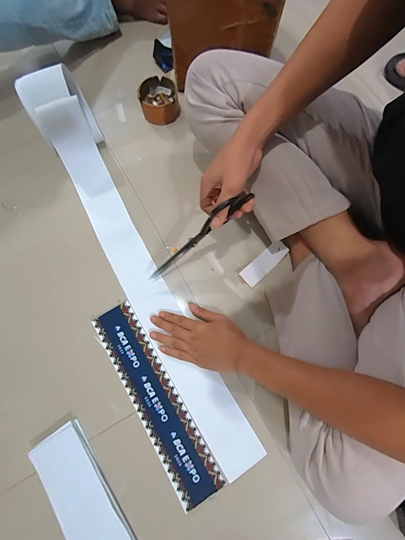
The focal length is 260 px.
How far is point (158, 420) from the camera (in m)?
0.446
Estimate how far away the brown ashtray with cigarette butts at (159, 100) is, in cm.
57.2
